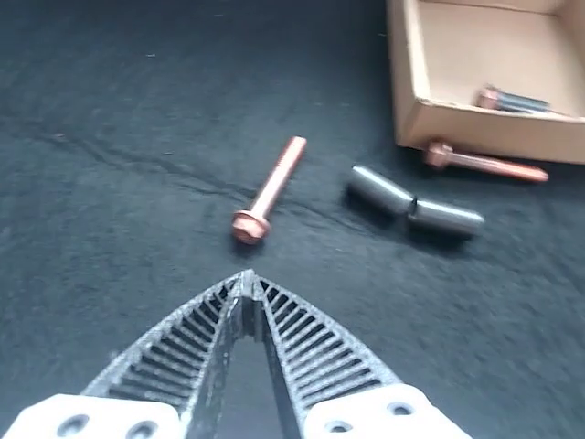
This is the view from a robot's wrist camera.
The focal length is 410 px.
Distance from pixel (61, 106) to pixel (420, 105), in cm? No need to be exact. 20 centimetres.
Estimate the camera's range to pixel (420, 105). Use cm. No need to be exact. 22 centimetres.
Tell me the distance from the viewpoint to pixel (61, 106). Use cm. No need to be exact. 24 centimetres.
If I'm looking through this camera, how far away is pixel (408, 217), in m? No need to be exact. 0.23 metres.
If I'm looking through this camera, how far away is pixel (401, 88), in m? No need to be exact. 0.25 metres.
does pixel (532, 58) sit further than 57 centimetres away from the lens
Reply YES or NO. NO.
